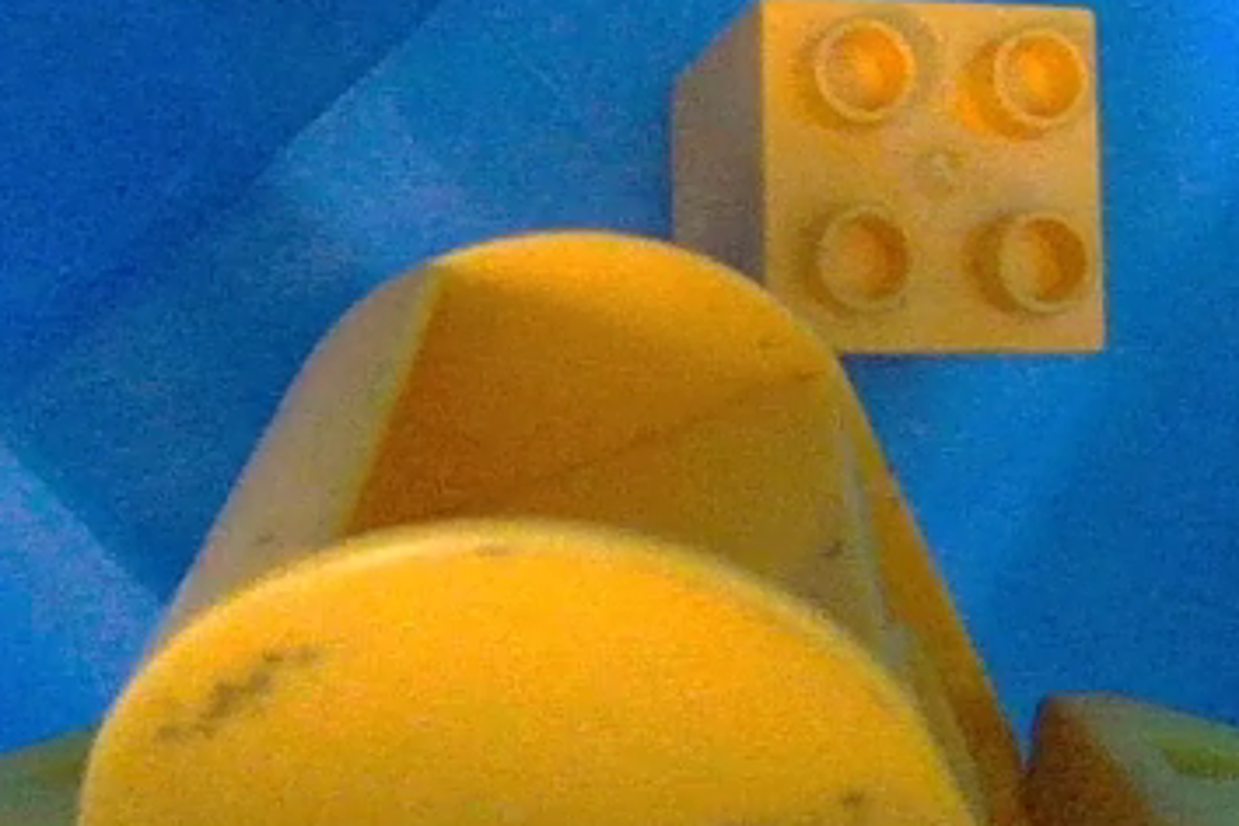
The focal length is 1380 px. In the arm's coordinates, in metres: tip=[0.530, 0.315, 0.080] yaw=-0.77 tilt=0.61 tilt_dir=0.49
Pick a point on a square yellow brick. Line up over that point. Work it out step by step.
Square yellow brick: pixel (887, 155)
Where the gripper would land: (645, 764)
Offset right in the picture ≈ 0.026 m
Offset up in the picture ≈ 0.046 m
Picture right, in the arm's axes = (cos(yaw), sin(yaw)) = (cos(-0.77), sin(-0.77)) = (0.718, -0.696)
Picture up, in the arm's axes = (-sin(yaw), cos(yaw)) = (0.696, 0.718)
Move = offset right · picture right + offset up · picture up = 0.026 · (0.718, -0.696) + 0.046 · (0.696, 0.718) = (0.051, 0.015) m
Target = tip + move = (0.530, 0.315) + (0.051, 0.015) = (0.581, 0.330) m
Length of the move = √(0.051² + 0.015²) = 0.053 m
Lined up to begin with (within 0.02 m)? 0.053 ≥ 0.02, so no
